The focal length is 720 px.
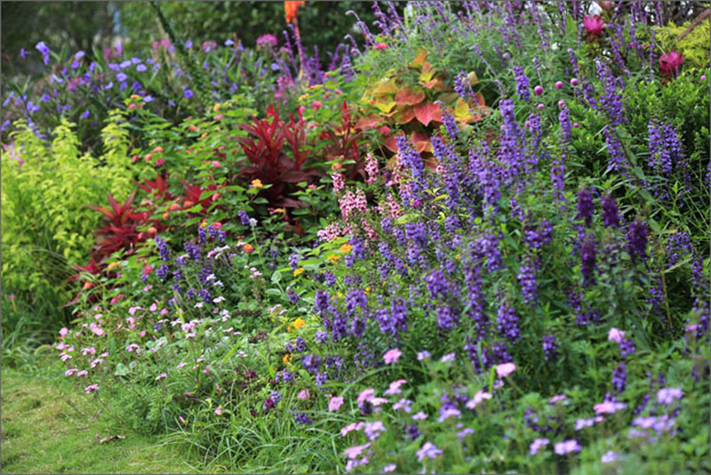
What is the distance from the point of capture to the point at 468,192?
9.12 ft

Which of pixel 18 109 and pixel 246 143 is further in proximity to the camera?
pixel 18 109

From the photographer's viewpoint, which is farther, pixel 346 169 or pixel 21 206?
pixel 21 206

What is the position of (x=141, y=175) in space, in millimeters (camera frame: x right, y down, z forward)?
(-1663, -481, 5617)

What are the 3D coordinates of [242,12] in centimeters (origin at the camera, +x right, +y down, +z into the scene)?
(-159, -316, 1012)

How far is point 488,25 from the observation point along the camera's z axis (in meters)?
4.91

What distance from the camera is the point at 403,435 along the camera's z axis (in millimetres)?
2426

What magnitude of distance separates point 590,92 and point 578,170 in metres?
0.56

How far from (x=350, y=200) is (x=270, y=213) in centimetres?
100

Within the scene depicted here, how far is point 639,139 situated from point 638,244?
1270 mm

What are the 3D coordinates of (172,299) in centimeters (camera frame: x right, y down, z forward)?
(-107, 36, 421)

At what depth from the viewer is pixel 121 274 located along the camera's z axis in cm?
485

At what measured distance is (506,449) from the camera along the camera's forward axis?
6.88ft

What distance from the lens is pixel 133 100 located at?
619 cm

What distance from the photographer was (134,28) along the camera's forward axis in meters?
14.2

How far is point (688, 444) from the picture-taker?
2.00 meters

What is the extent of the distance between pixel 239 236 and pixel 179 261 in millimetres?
519

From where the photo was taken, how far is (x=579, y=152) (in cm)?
357

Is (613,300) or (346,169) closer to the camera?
(613,300)

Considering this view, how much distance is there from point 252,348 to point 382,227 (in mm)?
848

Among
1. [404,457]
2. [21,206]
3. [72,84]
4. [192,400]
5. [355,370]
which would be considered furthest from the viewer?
[72,84]

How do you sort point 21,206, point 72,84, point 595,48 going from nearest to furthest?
point 595,48 < point 21,206 < point 72,84

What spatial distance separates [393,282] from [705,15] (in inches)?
92.7
